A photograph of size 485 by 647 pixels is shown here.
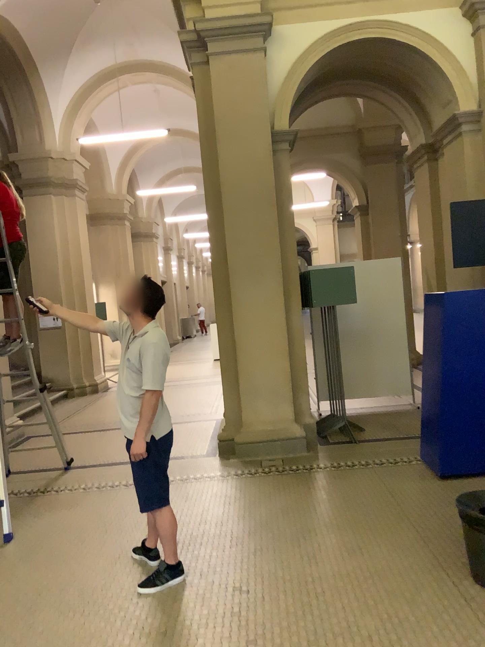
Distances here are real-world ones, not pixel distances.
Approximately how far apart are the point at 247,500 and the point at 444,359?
6.15ft

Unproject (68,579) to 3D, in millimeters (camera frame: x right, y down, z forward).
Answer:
(-1026, 1504, 3150)

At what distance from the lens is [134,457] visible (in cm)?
282

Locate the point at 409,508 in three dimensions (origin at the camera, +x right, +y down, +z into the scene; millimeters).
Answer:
(1143, 1285, 3713)

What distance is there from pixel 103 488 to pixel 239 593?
2198 mm

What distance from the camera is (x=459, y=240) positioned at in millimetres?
4320

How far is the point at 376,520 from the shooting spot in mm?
3551

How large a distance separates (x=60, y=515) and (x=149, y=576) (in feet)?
4.81

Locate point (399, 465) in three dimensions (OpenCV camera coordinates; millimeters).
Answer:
(1328, 1223, 4594)

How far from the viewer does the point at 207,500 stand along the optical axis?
4172mm

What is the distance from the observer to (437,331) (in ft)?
14.0

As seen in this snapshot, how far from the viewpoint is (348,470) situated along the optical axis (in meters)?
4.58

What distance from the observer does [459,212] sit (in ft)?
14.2

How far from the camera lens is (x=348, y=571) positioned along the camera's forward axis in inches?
116

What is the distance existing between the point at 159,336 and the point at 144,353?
0.13 m

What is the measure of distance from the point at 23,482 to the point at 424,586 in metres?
3.49

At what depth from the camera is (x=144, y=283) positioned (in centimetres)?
297
